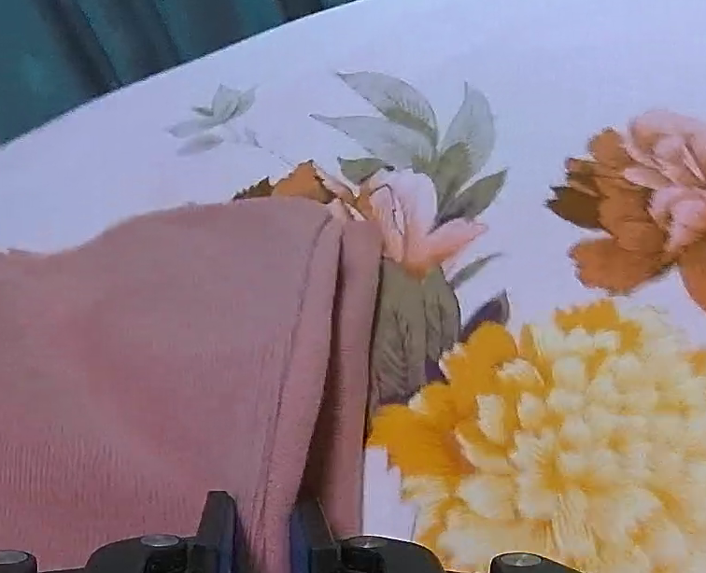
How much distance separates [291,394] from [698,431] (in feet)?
0.374

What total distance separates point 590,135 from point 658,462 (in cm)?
15.8

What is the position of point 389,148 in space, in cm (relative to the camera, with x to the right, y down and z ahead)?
(1.8, -6.3, 31.7)

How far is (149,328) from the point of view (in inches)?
7.88

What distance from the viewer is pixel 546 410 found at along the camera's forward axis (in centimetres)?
19.8

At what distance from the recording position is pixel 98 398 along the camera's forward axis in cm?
18.2

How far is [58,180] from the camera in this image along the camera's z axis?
396mm

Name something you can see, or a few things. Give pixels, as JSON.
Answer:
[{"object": "pink knit garment", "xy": [43, 389]}]

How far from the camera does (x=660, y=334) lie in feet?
0.666

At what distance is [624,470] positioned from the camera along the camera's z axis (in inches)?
6.91

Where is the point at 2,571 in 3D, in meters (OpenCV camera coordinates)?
(-0.046, 0.038, 0.079)

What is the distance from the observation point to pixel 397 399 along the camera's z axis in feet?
0.710

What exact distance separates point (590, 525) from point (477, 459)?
4.0cm

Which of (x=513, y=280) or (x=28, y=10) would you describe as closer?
(x=513, y=280)

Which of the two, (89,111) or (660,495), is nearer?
(660,495)

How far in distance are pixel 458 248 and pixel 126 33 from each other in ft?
3.769

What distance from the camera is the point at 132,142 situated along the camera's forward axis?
0.396 metres

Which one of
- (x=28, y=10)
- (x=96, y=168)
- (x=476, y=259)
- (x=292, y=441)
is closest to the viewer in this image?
(x=292, y=441)
